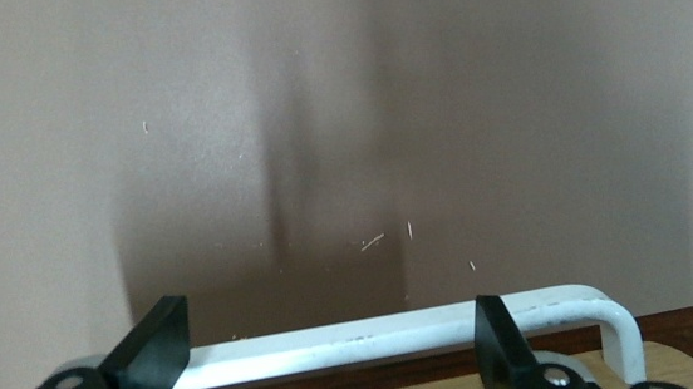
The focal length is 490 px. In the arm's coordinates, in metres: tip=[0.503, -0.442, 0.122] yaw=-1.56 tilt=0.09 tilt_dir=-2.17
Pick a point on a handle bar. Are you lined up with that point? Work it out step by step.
Handle bar: pixel (384, 334)
Going straight down, the gripper lands at: (332, 309)
Offset right in the picture ≈ 0.016 m
Offset up in the picture ≈ -0.001 m
Picture right, in the arm's axes = (cos(yaw), sin(yaw)) = (cos(-1.56), sin(-1.56)) = (0.011, -1.000)
Picture up, in the arm's axes = (-sin(yaw), cos(yaw)) = (1.000, 0.011)
Move = offset right × picture right + offset up × picture up = 0.016 × (0.011, -1.000) + (-0.001) × (1.000, 0.011) = (-0.001, -0.016) m
Target = tip + move = (0.503, -0.442) + (-0.001, -0.016) = (0.502, -0.458) m
Length of the move = √((-0.001)² + (-0.016)²) = 0.016 m
Lined up (within 0.02 m)? 0.016 < 0.02, so yes
